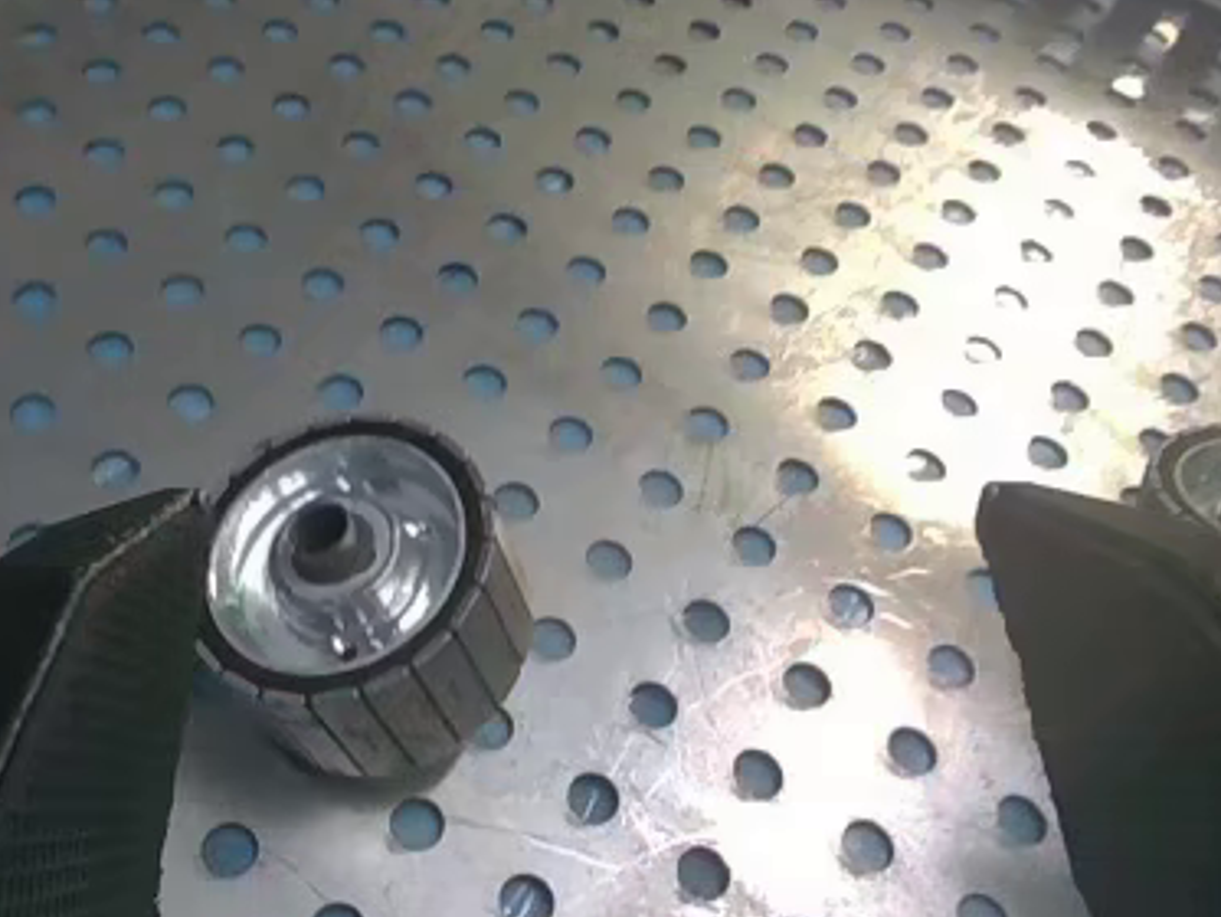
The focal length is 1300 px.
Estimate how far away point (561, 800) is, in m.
0.151
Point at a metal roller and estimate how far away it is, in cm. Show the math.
Position in the image: (371, 623)
Edges: (293, 438), (417, 769)
Apparent span = sqrt((417 - 293)^2 + (769 - 438)^2) = 353 px
True span: about 4.0 cm
Distance from the camera = focal length * true span / apparent span = 1300 * 4.0 / 353 = 14.7 cm
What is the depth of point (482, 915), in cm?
14.1
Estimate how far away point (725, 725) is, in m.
0.160
